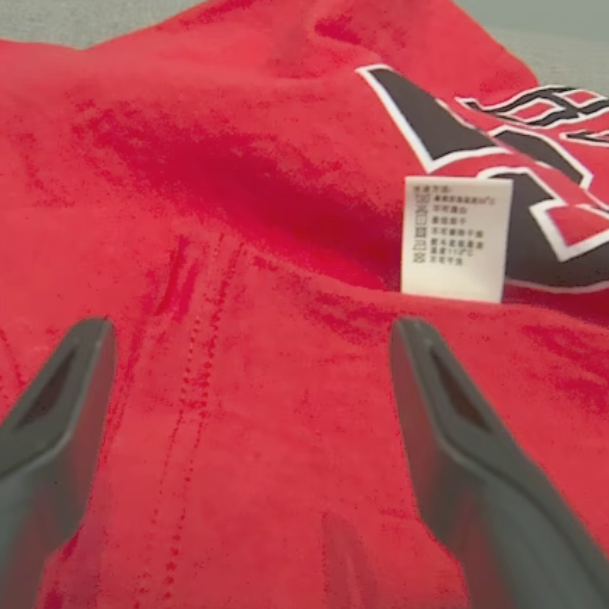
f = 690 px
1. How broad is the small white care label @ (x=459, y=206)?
approx. 2.5 centimetres
